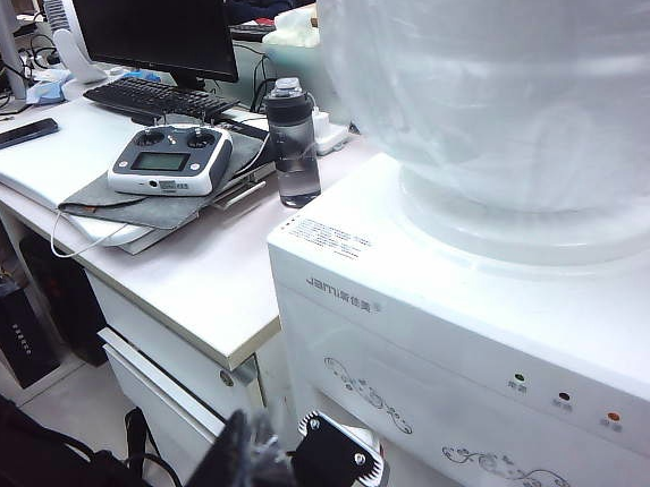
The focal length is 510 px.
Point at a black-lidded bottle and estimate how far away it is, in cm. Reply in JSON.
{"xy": [288, 102], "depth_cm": 76.1}
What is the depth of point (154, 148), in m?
0.822
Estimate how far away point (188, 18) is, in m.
1.008
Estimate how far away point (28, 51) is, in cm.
189.5
